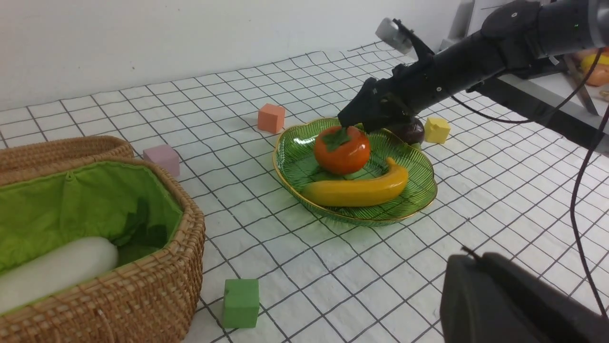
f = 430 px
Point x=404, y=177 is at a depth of 64 centimetres.
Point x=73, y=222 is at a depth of 44 centimetres.
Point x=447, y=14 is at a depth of 129 centimetres.
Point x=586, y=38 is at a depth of 43 centimetres.
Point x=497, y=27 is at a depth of 49 centimetres.
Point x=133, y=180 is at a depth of 44 centimetres.
